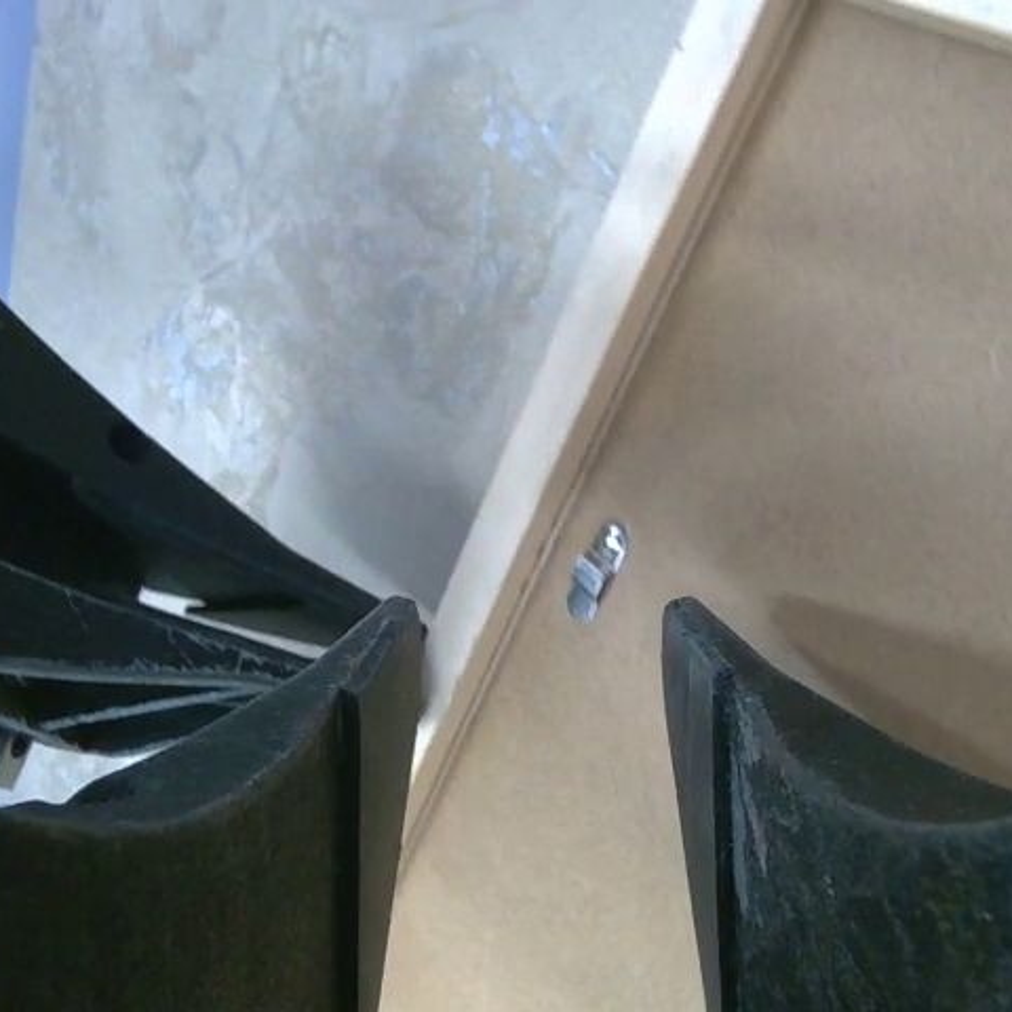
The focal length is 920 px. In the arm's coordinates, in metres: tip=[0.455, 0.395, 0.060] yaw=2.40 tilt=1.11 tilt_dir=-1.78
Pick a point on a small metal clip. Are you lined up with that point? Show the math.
Small metal clip: at (604, 557)
Going straight down, the gripper lands at: (680, 598)
Gap right in the image ≈ -0.017 m
Gap up in the image ≈ 0.007 m
Image right, in the arm's axes = (cos(yaw), sin(yaw)) = (cos(2.40), sin(2.40)) = (-0.737, 0.675)
Image up, in the arm's axes = (-sin(yaw), cos(yaw)) = (-0.675, -0.737)
Move = gap right × image right + gap up × image up = -0.017 × (-0.737, 0.675) + 0.007 × (-0.675, -0.737) = (0.008, -0.017) m
Target = tip + move = (0.455, 0.395) + (0.008, -0.017) = (0.463, 0.378) m
Distance to move = √(0.008² + (-0.017)²) = 0.019 m
Lined up (within 0.02 m)? 0.019 < 0.02, so yes
